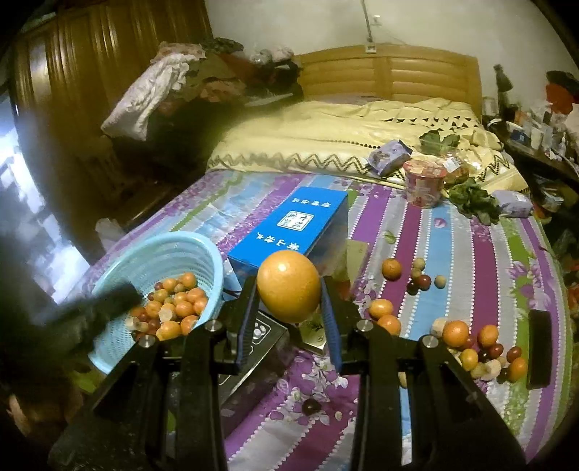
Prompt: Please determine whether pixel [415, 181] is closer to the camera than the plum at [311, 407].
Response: No.

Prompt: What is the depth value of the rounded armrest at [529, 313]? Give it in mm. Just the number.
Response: Can't see any rounded armrest.

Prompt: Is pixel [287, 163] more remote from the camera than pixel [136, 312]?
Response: Yes.

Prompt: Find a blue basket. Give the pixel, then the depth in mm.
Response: [170, 250], 480 mm

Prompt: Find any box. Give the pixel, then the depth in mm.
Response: [293, 224], 275 mm

